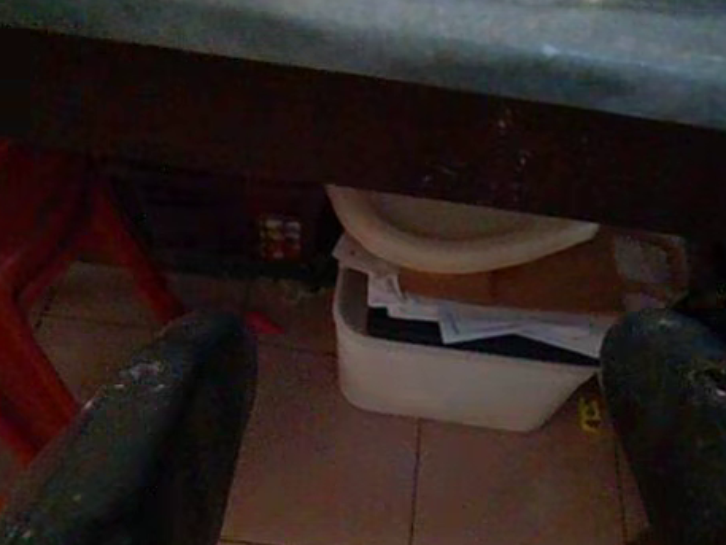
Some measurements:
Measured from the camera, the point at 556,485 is 83.4 cm away.
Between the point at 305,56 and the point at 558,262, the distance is 57.3 cm.
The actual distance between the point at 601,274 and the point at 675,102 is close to 55.8 cm.
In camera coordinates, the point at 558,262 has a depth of 69.6 cm.
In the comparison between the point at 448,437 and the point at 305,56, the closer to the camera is the point at 305,56.
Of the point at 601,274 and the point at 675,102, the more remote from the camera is the point at 601,274.
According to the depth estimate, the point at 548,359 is 67.6 cm from the camera.
